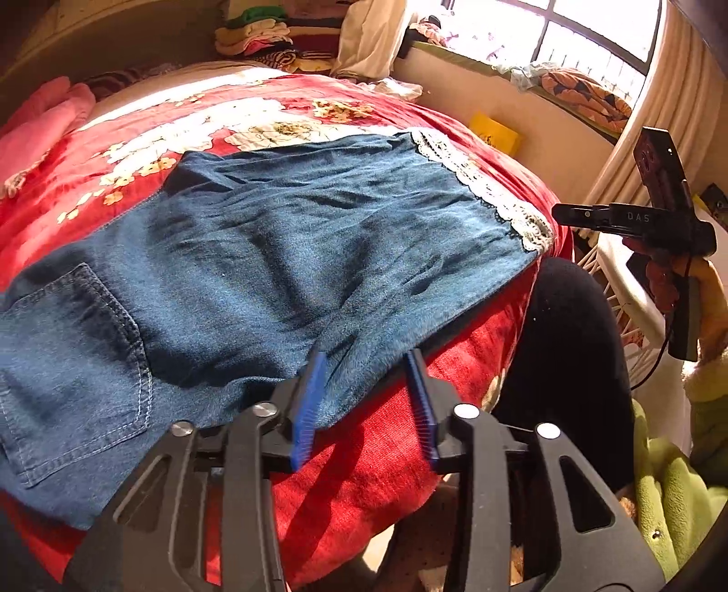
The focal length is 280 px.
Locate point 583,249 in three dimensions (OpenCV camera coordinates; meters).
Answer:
(1.145, -0.216, 1.111)

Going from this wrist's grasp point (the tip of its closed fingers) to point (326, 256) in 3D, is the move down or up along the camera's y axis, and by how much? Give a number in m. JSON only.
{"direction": "up", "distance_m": 0.055}

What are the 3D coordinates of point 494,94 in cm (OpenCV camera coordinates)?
(76.0, -113.7, 119.8)

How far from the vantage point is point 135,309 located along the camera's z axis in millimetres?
108

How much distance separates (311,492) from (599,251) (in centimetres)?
67.8

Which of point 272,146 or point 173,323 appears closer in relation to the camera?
point 173,323

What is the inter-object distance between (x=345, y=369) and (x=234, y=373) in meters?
0.051

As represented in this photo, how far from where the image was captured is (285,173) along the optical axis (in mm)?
201

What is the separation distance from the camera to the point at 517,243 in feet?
0.722

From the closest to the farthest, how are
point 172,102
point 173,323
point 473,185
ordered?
point 173,323
point 473,185
point 172,102

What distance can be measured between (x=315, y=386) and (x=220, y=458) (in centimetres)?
4.3

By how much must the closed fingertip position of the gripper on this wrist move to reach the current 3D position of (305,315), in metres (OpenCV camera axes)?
(-0.028, -0.022, 0.007)

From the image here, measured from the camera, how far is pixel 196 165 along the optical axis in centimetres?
17.2

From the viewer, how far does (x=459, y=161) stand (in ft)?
0.913

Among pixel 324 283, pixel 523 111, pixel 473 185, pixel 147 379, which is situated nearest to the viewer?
pixel 147 379

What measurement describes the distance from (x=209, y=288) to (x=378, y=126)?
32.8 centimetres

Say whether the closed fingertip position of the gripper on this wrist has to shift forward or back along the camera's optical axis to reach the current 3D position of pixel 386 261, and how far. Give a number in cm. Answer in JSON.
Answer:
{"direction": "forward", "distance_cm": 4.0}

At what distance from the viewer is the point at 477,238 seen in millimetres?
207

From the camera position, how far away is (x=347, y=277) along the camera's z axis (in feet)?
0.515

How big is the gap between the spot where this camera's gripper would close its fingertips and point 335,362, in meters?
0.013

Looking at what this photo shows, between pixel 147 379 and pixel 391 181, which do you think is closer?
pixel 147 379

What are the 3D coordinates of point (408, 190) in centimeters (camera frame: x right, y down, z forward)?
(3.9, -8.5, 22.7)

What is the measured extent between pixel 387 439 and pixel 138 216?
0.212 metres

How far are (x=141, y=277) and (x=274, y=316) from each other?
0.084 metres

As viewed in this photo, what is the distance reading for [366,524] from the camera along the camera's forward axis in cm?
10.9

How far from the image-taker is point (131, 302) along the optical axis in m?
0.109
